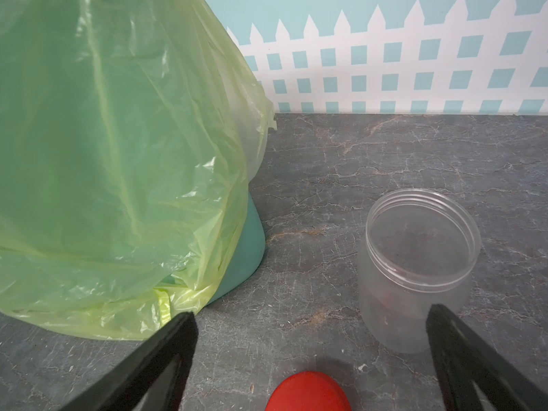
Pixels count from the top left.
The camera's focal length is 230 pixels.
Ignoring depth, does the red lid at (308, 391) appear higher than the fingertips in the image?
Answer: No.
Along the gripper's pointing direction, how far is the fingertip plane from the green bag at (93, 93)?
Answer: Around 4.3 centimeters.
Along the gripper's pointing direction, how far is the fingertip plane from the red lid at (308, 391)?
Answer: Around 3.4 centimeters.
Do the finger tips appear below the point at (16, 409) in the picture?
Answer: No.
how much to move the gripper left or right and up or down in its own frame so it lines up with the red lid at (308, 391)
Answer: Right by 0.1 centimeters / down by 11.4 centimeters.
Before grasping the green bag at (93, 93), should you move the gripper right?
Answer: No.
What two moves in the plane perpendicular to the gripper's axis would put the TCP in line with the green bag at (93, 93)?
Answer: Left by 9.2 centimeters / up by 8.2 centimeters.
